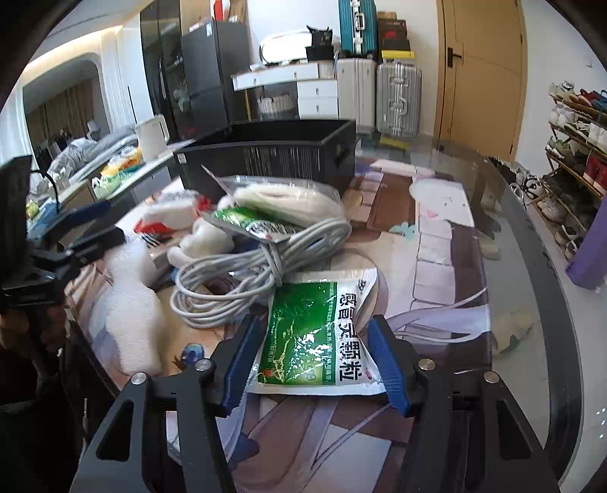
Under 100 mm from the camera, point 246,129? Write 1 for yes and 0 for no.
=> 0
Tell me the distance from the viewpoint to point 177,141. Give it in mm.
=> approximately 2363 mm
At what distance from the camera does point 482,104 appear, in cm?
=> approximately 136.8 cm
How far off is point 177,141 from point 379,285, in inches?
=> approximately 130.0 in
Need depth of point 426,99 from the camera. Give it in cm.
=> approximately 160.2 cm
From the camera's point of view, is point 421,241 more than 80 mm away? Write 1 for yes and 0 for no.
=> 1
